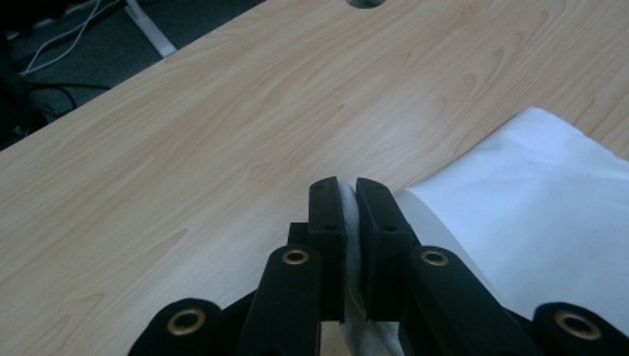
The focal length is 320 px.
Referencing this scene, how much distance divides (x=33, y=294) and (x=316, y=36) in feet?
1.129

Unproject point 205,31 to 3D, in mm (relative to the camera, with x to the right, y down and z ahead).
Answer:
(-512, -688, 1502)

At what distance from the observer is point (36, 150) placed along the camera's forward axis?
307mm

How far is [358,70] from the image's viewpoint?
32.5 cm

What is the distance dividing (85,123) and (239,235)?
20.9 cm

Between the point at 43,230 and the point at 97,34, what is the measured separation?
1711mm

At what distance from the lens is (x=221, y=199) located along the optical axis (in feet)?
0.870

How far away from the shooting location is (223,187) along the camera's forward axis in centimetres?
27.0

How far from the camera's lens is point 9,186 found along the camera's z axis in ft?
0.947

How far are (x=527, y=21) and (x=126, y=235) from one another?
44.3 centimetres

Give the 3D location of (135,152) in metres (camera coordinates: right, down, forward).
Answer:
(-0.165, -0.025, 0.296)

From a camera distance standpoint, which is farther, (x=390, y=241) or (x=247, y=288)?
(x=247, y=288)

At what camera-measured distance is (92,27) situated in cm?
159.0

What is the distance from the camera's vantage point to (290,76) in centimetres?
32.8

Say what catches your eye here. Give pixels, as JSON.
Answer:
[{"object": "cloth", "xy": [534, 223]}]

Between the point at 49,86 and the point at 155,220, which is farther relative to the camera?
the point at 49,86

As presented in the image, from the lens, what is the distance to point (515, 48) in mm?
325

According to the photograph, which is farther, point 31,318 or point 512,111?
point 512,111
